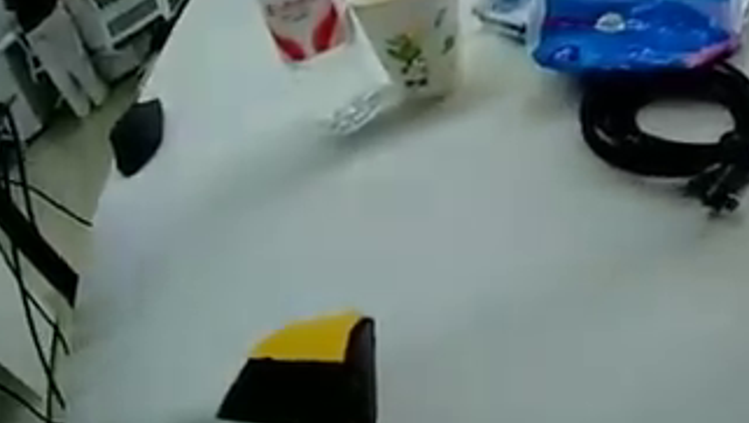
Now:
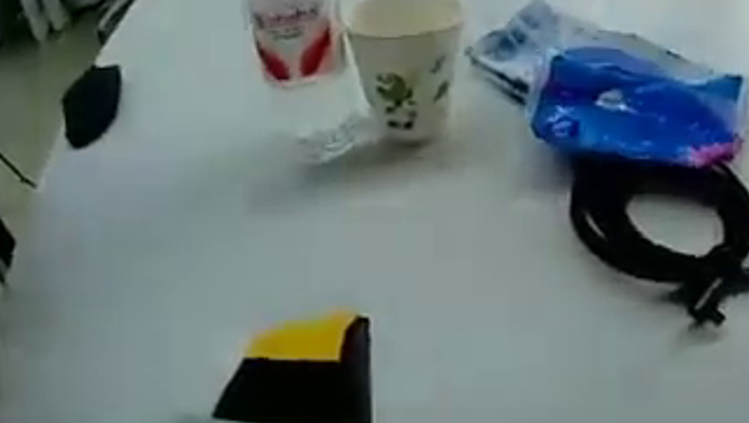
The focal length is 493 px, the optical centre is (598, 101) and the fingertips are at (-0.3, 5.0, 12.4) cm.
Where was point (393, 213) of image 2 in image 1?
[417, 163]
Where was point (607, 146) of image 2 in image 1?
[609, 62]
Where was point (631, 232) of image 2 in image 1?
[641, 136]
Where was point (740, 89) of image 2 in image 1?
out of view
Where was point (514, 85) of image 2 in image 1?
[520, 30]
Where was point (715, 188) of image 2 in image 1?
[720, 85]
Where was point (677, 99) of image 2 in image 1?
[673, 11]
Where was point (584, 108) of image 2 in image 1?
[585, 34]
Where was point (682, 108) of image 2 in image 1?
[678, 18]
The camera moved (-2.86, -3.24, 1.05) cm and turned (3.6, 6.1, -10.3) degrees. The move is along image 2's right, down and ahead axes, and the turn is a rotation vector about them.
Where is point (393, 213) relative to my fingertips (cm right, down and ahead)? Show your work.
In image 1: (417, 163)
Lens distortion: too large to triangulate
Depth ≈ 25.3 cm
Right of the camera ≈ -11.5 cm
Down from the camera ≈ 6.2 cm
Offset = (right, down, depth) − fingertips = (-11.5, 6.2, 25.3) − (-0.3, 5.0, 12.4) = (-11.2, 1.2, 12.9) cm
Between the fingers? no
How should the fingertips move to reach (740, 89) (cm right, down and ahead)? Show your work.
In image 1: out of view, so can't triangulate
Depth ≈ 30.8 cm
Right of the camera ≈ 9.2 cm
Down from the camera ≈ -0.8 cm
Offset = (right, down, depth) − fingertips = (9.2, -0.8, 30.8) − (-0.3, 5.0, 12.4) = (9.5, -5.8, 18.4) cm
Between the fingers? no
